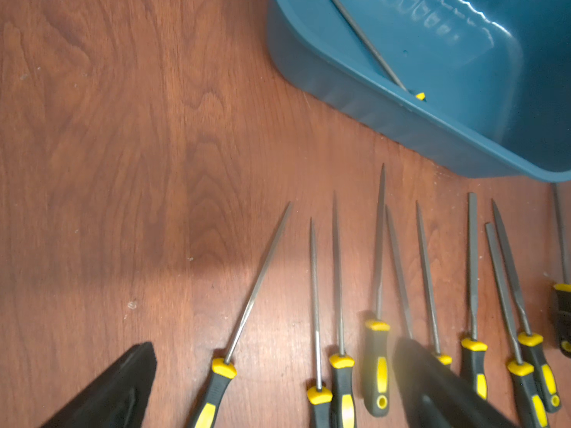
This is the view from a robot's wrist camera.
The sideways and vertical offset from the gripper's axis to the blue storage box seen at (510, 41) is 20.6 centimeters right and 10.3 centimeters up.
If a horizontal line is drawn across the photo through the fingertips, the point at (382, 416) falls below it.
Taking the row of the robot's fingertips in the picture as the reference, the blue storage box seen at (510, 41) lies above it.
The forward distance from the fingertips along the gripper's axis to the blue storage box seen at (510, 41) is 20.3 centimeters.
